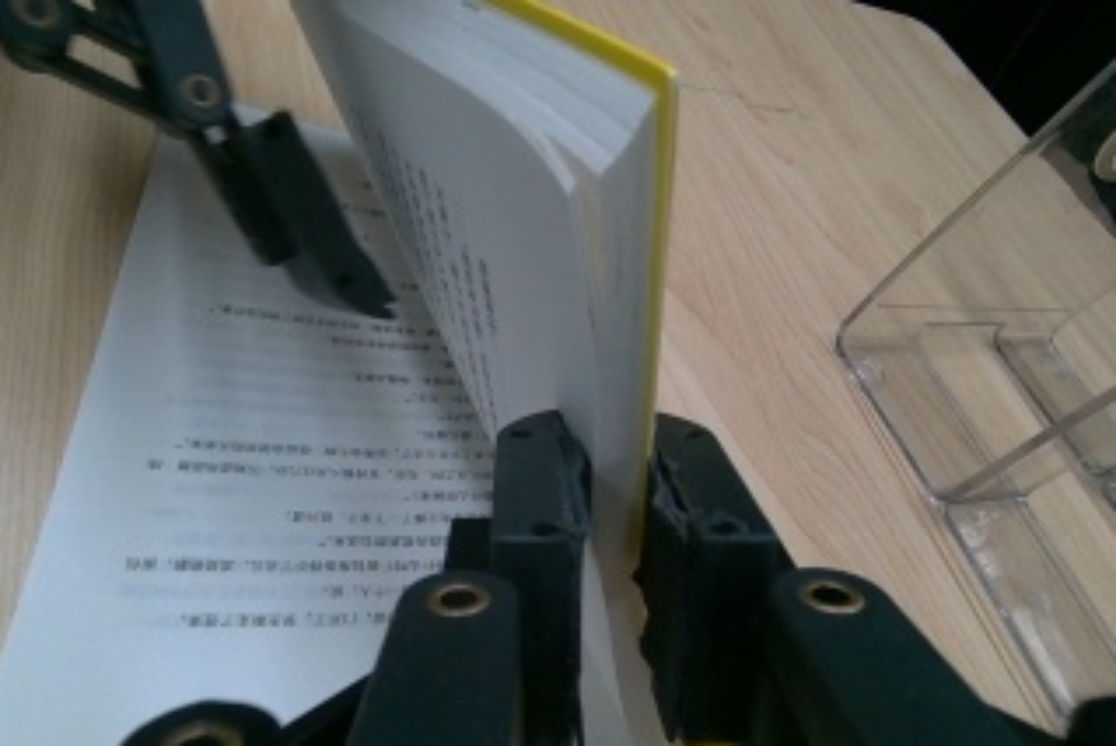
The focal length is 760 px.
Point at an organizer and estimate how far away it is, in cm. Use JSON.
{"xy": [1096, 541], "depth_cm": 29.4}
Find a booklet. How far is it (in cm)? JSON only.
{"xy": [278, 464], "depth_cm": 20.3}
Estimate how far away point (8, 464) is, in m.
0.179
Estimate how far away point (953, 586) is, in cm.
25.7
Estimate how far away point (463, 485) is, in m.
0.218
